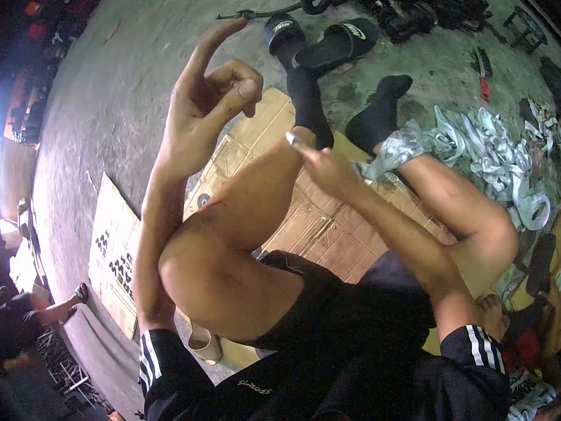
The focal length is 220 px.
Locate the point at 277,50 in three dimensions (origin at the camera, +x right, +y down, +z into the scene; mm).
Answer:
(-14, -518, 578)

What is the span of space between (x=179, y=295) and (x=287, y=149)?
0.317 metres

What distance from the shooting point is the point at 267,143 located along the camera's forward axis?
595 millimetres

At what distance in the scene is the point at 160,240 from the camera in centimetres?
24.3

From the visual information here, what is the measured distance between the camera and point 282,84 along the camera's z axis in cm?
58.5

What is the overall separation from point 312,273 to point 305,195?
24.2 centimetres

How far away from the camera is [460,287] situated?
25.0cm

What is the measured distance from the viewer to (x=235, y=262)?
0.915 feet

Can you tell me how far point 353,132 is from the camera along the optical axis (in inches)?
21.59

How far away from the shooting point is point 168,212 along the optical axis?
0.767 ft

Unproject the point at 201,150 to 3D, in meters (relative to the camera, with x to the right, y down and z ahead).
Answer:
(-0.073, -0.056, 0.189)

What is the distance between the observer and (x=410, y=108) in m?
0.496

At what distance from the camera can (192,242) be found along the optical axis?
249 millimetres

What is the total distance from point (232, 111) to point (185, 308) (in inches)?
9.19

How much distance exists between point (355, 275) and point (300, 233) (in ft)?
0.635

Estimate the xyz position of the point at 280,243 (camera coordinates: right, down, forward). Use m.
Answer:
(0.000, 0.092, 0.615)
